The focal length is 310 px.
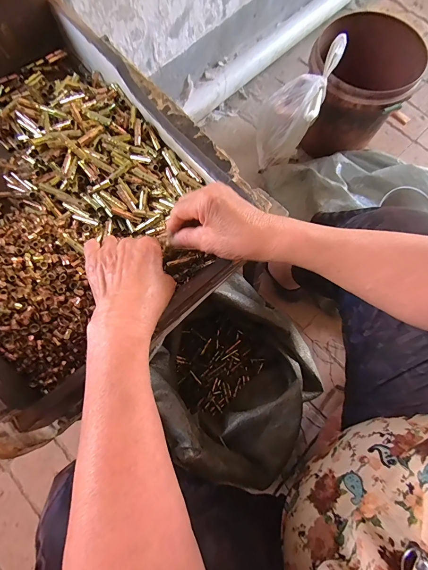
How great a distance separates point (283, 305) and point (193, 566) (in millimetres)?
608

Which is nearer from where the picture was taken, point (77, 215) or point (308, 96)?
point (77, 215)

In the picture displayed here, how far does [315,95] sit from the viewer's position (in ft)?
2.15

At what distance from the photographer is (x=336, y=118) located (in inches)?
29.62

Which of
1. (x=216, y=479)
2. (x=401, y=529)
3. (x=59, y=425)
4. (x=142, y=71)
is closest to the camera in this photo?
(x=401, y=529)

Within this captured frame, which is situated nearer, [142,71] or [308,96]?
[308,96]

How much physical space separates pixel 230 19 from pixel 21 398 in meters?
0.99

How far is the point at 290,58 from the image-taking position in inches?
39.39

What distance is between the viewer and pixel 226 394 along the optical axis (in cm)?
60.6

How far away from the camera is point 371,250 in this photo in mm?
297

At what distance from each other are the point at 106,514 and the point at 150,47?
87.0 cm

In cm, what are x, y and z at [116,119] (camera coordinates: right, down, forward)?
(-13.1, -22.3, 41.2)

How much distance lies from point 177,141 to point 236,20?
679 mm

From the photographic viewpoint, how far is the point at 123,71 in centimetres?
40.6

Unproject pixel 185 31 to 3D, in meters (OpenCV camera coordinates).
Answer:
(-0.069, -0.616, 0.747)

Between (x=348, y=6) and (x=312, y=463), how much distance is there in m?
1.37

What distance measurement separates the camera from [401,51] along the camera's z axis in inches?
27.99

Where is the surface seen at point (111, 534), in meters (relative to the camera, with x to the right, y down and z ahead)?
(-0.069, 0.168, 0.206)

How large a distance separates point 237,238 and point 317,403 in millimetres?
566

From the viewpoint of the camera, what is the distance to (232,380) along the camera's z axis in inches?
24.21

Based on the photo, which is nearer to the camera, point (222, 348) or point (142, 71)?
point (222, 348)

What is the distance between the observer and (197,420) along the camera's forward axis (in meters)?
0.53

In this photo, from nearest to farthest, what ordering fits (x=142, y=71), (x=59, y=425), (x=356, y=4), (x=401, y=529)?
(x=401, y=529)
(x=59, y=425)
(x=142, y=71)
(x=356, y=4)
